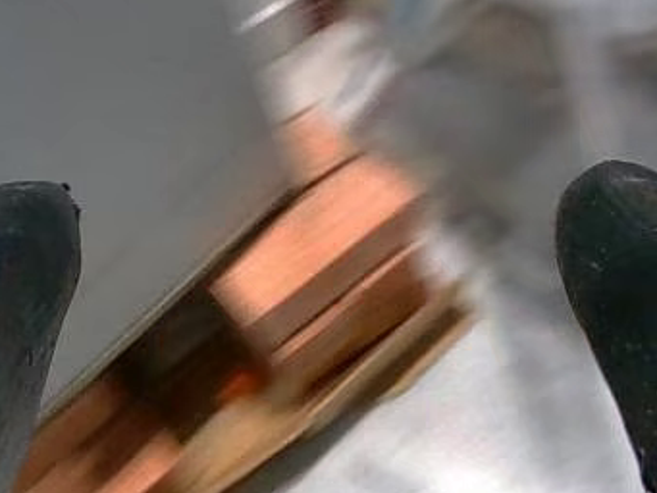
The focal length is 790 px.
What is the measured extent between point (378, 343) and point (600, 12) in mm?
413

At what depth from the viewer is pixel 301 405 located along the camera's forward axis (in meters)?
0.853

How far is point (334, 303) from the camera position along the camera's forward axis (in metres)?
0.830

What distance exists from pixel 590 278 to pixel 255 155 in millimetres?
693

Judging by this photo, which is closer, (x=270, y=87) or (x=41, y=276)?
(x=41, y=276)

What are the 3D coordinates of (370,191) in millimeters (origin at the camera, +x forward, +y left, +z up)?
(812, -42, 57)

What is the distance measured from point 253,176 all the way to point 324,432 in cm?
29.4

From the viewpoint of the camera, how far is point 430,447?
844 millimetres

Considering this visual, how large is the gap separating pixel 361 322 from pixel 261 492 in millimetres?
206

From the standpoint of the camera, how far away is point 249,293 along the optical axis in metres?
0.783

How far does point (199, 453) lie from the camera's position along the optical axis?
0.855m

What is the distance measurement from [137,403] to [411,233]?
356 millimetres

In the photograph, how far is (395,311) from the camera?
0.891 metres

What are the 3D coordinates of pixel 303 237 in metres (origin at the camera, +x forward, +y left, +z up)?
(0.795, 0.027, 0.009)

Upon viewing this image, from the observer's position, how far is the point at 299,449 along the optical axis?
86.6cm

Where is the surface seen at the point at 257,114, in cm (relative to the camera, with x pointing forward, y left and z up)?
(75.2, 7.0, 12.8)

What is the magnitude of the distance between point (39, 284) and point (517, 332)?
85.8 centimetres

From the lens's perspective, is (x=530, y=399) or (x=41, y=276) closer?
(x=41, y=276)

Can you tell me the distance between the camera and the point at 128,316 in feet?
2.481

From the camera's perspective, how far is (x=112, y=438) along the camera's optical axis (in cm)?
84.3

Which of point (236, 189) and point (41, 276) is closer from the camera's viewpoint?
point (41, 276)
